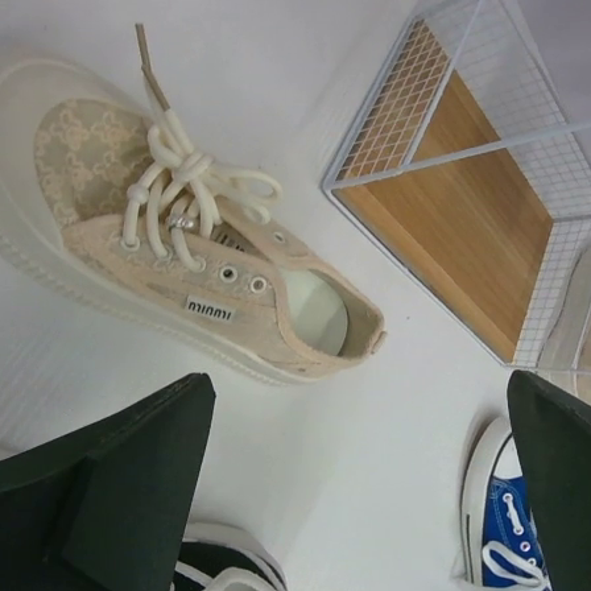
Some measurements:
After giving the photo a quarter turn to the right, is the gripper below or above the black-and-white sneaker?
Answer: below
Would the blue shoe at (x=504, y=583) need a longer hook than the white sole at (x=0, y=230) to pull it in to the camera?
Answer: yes
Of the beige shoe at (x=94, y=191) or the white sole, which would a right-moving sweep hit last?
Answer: the beige shoe
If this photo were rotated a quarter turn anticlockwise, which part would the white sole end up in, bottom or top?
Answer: bottom
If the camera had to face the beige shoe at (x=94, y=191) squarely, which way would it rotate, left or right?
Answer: left
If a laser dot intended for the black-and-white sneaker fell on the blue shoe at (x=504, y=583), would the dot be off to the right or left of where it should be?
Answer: right
